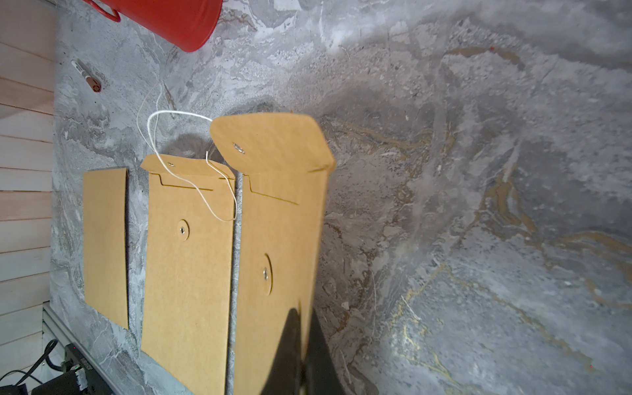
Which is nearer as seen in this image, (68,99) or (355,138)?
(355,138)

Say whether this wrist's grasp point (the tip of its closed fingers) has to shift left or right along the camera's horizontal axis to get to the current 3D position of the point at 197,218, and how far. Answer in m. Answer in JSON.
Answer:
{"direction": "left", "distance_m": 0.123}

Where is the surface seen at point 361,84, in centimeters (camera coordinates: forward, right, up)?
(16.5, 4.3, 7.7)

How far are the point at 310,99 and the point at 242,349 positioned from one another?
223 mm

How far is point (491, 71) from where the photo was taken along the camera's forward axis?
127 mm

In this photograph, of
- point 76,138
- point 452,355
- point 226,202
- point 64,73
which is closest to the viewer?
point 452,355

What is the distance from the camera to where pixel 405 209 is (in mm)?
150

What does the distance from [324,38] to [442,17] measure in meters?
0.083

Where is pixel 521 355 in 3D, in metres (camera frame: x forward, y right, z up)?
(0.121, 0.120, -0.082)

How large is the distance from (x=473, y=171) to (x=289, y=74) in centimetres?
15.8

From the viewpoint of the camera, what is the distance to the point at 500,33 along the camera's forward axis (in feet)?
0.411

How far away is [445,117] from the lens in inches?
5.44

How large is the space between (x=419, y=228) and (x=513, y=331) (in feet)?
0.224

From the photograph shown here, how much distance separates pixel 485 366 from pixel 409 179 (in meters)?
0.111

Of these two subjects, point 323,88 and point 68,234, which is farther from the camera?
point 68,234

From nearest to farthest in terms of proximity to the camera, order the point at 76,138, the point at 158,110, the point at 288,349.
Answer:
1. the point at 288,349
2. the point at 158,110
3. the point at 76,138

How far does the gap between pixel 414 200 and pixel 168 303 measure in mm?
315

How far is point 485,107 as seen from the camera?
0.422 ft

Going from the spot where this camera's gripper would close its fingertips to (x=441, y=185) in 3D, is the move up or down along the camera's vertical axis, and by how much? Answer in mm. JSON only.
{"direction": "up", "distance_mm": 56}

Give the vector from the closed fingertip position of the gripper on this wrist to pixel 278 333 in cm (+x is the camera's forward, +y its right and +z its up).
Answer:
(4.3, -1.6, -3.0)

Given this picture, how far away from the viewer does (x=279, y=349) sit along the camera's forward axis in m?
0.071

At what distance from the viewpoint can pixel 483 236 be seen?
12.9 centimetres

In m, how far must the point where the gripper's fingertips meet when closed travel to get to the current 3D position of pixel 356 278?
0.082

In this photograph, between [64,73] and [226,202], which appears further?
[64,73]

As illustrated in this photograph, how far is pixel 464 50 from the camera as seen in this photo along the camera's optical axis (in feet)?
0.438

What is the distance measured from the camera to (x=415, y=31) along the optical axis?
0.147 metres

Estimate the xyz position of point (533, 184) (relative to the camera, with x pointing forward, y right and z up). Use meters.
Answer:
(0.119, 0.124, 0.005)
